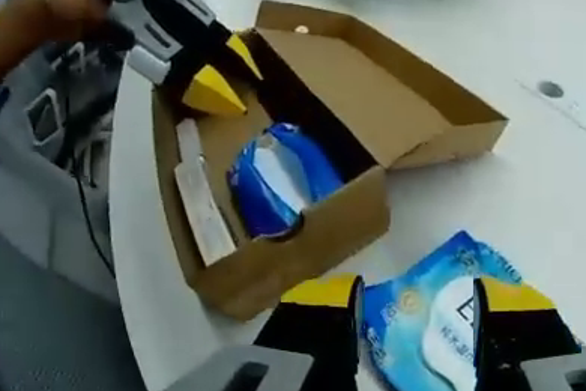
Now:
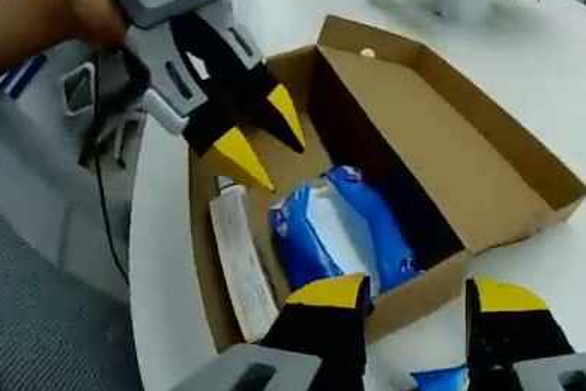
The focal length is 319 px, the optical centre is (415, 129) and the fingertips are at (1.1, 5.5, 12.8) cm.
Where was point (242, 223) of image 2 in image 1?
[202, 181]
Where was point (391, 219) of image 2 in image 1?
[325, 159]
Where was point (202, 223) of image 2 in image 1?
[169, 186]
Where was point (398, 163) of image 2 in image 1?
[328, 113]
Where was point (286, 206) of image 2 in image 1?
[237, 161]
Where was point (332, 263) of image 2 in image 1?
[276, 197]
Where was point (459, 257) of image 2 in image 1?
[373, 172]
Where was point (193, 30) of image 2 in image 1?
[159, 2]
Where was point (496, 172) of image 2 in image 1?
[416, 111]
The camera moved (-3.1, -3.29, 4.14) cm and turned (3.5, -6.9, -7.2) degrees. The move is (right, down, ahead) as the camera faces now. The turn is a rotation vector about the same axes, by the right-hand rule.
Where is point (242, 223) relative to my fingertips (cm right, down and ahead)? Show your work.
In image 1: (202, 181)
Lens distortion: too large to triangulate
Depth ≈ 19.5 cm
Right of the camera ≈ -12.2 cm
Down from the camera ≈ 6.7 cm
Offset = (right, down, depth) − fingertips = (-12.2, 6.7, 19.5) − (1.1, 5.5, 12.8) = (-13.3, 1.2, 6.7) cm
Between the fingers? no
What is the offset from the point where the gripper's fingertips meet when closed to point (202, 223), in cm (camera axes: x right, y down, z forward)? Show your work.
In image 1: (169, 186)
Lens distortion: too large to triangulate
Depth ≈ 18.2 cm
Right of the camera ≈ -15.1 cm
Down from the camera ≈ 6.7 cm
Offset = (right, down, depth) − fingertips = (-15.1, 6.7, 18.2) − (1.1, 5.5, 12.8) = (-16.2, 1.2, 5.4) cm
Between the fingers? no
